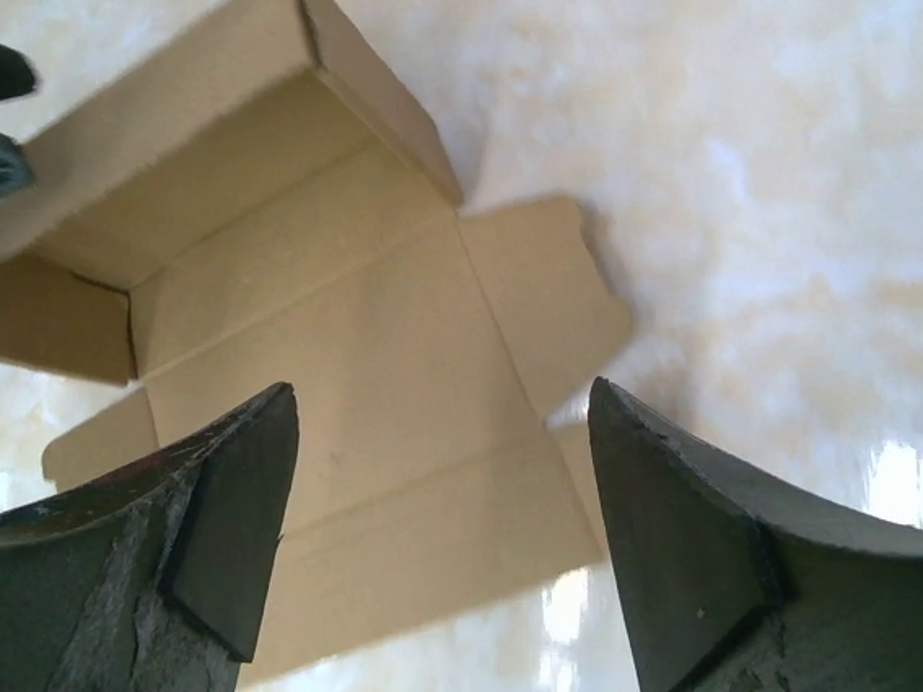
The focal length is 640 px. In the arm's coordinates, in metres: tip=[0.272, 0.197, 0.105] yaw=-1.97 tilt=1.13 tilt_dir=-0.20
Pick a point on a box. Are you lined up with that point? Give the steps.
Box: pixel (271, 236)
Spot straight below the gripper: (544, 413)
Error right in the image: about -0.123 m
Error up in the image: about 0.081 m
Image right, in the arm's axes = (cos(yaw), sin(yaw)) = (cos(-1.97), sin(-1.97)) = (-0.389, -0.921)
Image up, in the arm's axes = (-sin(yaw), cos(yaw)) = (0.921, -0.389)
Move = error right * image right + error up * image up = -0.123 * (-0.389, -0.921) + 0.081 * (0.921, -0.389) = (0.122, 0.082) m
New position = tip + move = (0.272, 0.197) + (0.122, 0.082) = (0.394, 0.279) m
Distance to move = sqrt(0.122^2 + 0.082^2) = 0.147 m
Lined up (within 0.02 m)? 0.147 >= 0.02, so no
